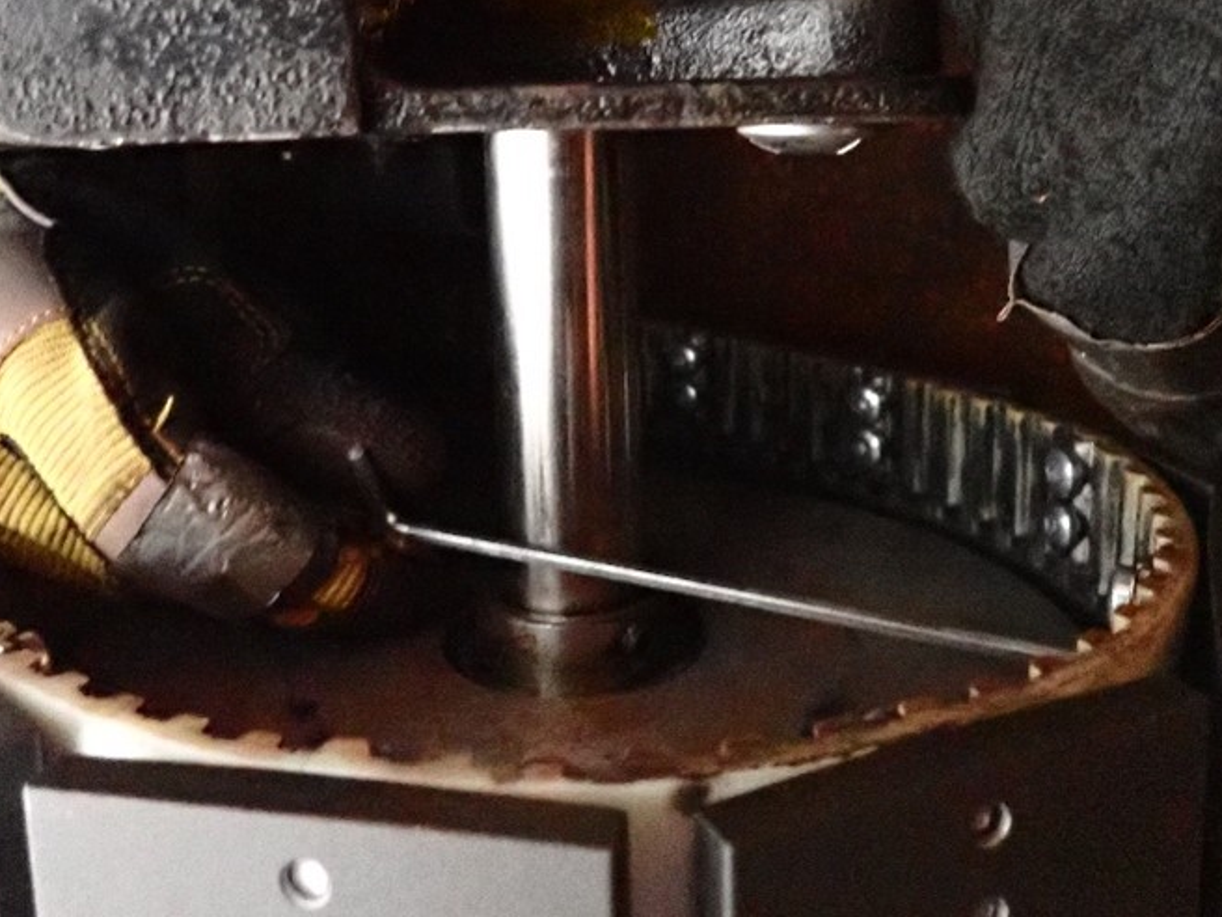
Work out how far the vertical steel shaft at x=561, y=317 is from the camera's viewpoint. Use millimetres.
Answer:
Approx. 462 mm.
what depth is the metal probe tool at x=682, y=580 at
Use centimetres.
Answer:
Approx. 46 cm.
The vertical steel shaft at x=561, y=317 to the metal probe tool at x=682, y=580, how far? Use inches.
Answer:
Approx. 2 in.
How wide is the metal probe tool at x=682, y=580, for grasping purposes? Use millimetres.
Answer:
Approx. 3 mm.
